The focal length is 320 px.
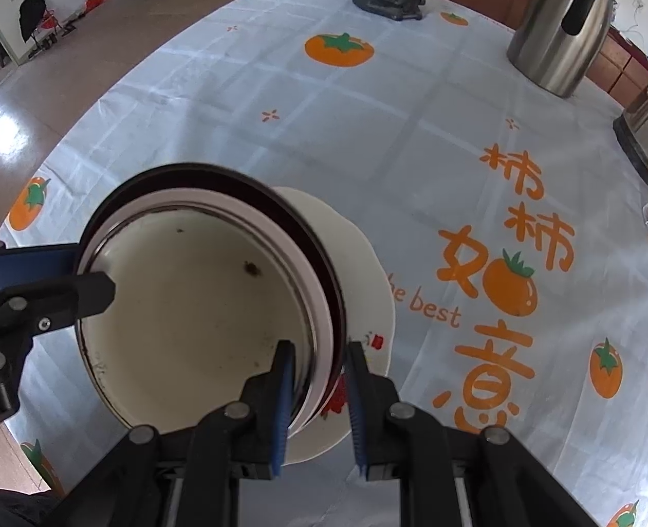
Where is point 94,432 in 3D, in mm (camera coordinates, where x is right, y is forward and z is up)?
(-190, 181, -139)

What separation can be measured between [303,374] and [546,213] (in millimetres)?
287

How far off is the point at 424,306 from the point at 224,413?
179 mm

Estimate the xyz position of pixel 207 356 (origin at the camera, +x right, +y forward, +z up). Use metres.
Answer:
(-0.058, 0.144, -0.046)

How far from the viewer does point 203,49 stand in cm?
35.0

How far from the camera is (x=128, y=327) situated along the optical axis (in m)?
0.125

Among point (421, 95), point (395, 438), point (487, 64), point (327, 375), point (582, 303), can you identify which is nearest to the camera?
point (395, 438)

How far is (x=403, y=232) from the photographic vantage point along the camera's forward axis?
244 millimetres

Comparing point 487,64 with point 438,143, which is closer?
point 438,143

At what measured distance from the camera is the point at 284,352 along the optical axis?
10.7 cm

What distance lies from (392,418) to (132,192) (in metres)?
0.119

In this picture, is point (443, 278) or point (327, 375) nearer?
point (327, 375)

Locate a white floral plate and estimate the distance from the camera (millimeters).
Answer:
[367, 270], 189 millimeters

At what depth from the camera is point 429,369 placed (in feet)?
0.673

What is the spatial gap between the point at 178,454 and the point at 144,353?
84 millimetres

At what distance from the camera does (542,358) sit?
20.6 cm

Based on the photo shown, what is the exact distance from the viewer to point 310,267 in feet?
0.351

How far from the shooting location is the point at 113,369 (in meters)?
0.118
